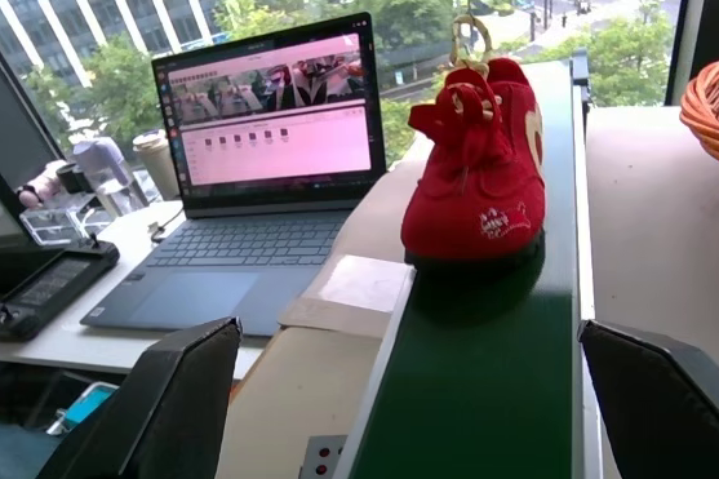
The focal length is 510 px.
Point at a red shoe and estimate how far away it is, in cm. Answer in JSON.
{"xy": [476, 205], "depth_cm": 25.7}
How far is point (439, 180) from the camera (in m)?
0.27
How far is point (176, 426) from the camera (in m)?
0.07
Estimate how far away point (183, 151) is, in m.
0.69
